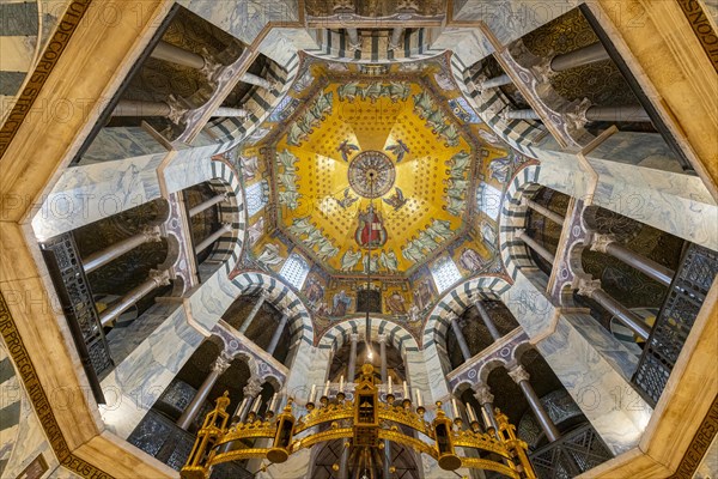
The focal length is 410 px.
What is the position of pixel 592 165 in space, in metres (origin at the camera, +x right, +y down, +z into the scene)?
(3.90, -1.23, 6.91)

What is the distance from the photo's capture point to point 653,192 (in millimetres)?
5773

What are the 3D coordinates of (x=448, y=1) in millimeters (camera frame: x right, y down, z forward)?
(1600, -4264, 7449)

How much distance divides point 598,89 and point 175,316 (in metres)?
9.76

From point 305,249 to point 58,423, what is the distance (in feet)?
30.1

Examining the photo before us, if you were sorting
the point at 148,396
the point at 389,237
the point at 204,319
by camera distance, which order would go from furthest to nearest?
the point at 389,237, the point at 204,319, the point at 148,396

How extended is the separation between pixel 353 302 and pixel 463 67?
308 inches

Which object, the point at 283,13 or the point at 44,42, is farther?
the point at 283,13

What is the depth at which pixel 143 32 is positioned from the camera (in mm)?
5062

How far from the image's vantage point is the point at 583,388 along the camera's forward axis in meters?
6.99

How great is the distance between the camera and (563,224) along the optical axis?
29.7 ft

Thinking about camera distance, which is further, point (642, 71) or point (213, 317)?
point (213, 317)

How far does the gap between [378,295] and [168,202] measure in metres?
7.56

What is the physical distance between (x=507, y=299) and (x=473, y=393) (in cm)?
250

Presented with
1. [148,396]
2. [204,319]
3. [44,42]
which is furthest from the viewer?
[204,319]

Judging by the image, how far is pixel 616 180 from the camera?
6.49m

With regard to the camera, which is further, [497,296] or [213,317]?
[497,296]

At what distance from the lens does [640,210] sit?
6.10 metres

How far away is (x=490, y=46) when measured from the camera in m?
7.77

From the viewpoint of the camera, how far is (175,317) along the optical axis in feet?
26.2

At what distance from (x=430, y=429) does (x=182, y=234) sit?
6.61 m

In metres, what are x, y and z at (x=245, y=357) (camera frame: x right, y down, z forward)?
(-2.74, 2.86, 10.05)

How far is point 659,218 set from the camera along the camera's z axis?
228 inches
